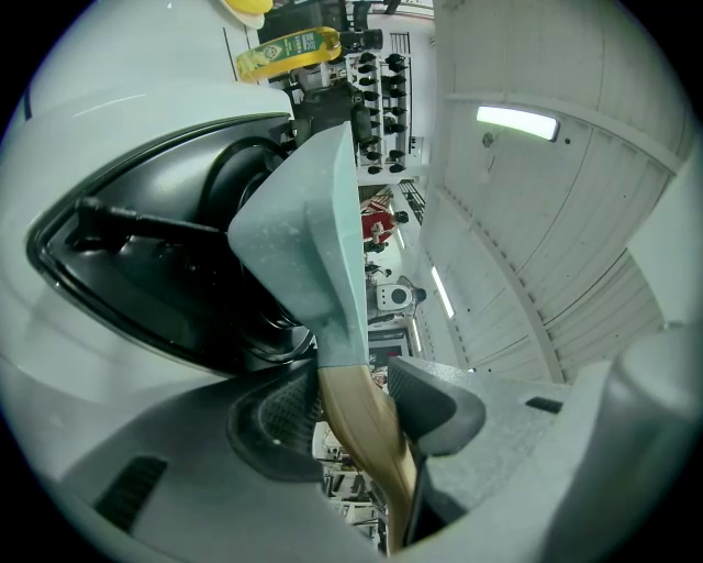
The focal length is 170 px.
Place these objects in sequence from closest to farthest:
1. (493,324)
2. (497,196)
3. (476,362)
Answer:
(497,196), (493,324), (476,362)

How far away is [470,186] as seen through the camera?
2.22 meters

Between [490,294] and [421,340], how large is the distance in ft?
8.89

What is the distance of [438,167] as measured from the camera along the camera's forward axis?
282.6 cm

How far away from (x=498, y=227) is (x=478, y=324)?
167.1 cm

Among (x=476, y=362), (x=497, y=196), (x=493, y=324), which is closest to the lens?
(x=497, y=196)

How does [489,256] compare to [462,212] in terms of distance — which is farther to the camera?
[462,212]

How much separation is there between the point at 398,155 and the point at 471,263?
2.19 m

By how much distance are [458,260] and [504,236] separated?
1.25 m

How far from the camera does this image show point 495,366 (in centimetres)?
192.8

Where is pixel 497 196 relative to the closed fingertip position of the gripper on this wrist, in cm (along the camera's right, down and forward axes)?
(195.5, -119.1, 159.2)

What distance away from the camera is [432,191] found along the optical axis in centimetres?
325.1

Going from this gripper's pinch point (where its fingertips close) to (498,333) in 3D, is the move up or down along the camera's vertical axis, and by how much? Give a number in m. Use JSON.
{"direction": "down", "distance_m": 0.760}

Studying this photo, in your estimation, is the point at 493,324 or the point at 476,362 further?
the point at 476,362

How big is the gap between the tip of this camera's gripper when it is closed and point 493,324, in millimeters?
2981

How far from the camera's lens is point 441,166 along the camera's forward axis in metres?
2.80

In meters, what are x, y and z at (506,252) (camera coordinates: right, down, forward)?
(2.055, -0.364, 1.737)

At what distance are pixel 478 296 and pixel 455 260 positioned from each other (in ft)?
3.11

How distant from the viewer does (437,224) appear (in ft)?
11.94

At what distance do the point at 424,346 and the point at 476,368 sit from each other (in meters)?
1.87

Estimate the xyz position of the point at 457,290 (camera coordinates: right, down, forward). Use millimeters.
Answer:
(2167, 236, 3117)

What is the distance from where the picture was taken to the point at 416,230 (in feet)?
13.92

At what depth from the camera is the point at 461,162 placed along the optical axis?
7.396 feet

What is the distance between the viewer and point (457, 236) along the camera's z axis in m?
2.88

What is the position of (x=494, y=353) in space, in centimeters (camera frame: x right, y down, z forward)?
(220.7, 115.5, 199.5)
